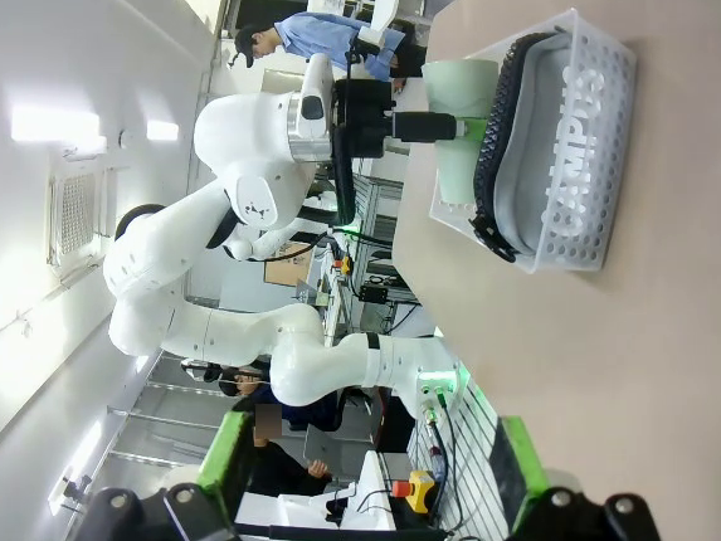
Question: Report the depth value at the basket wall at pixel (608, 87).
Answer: 30.9 cm

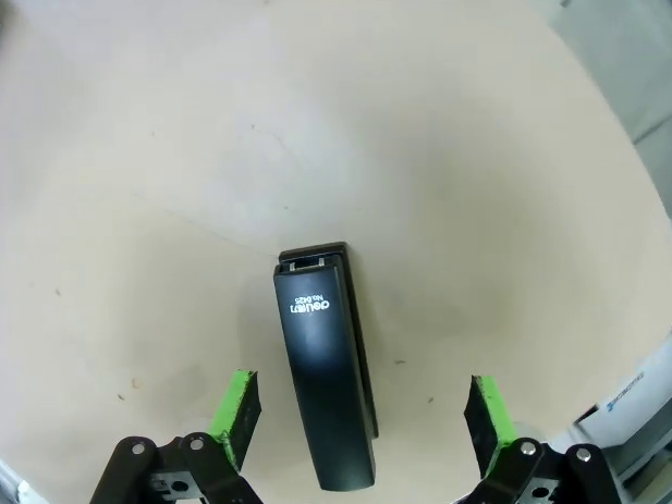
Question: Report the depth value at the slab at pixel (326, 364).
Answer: 16.1 cm

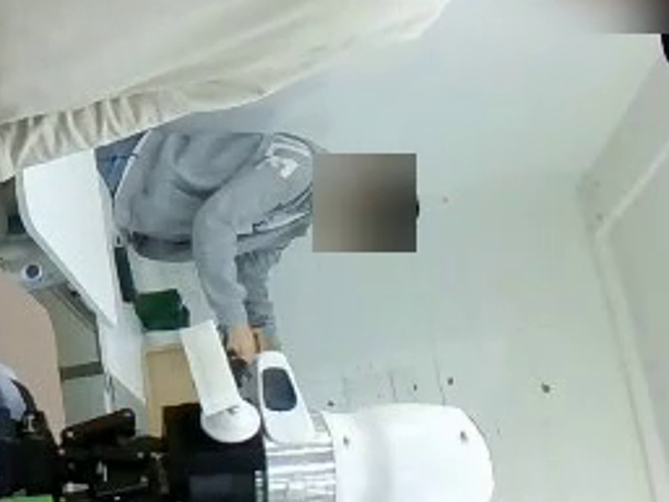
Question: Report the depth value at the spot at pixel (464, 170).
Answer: 366.8 cm

